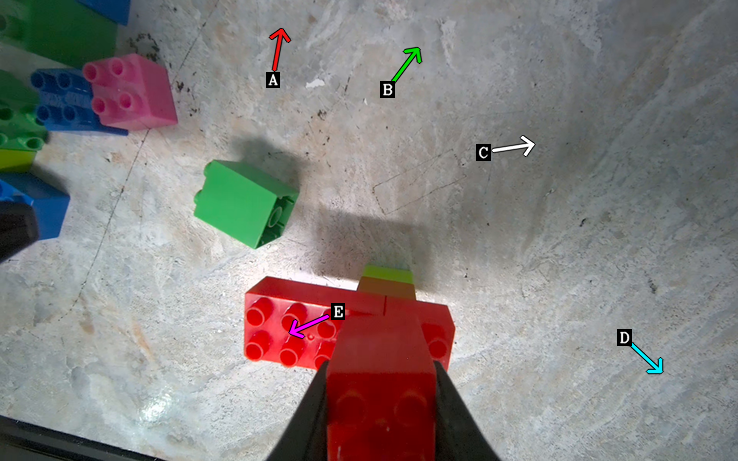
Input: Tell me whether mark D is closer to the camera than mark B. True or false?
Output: false
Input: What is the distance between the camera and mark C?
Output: 6.1 in
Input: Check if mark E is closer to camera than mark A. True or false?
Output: true
